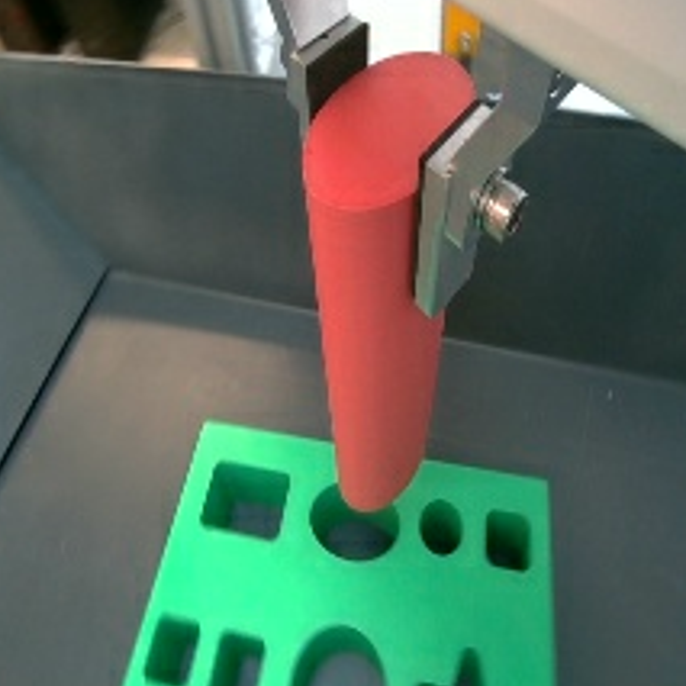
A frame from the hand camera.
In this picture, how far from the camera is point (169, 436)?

16.1 inches

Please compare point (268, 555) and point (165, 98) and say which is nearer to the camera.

Point (268, 555)

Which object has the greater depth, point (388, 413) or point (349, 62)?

Point (388, 413)

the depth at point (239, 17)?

16.0 inches

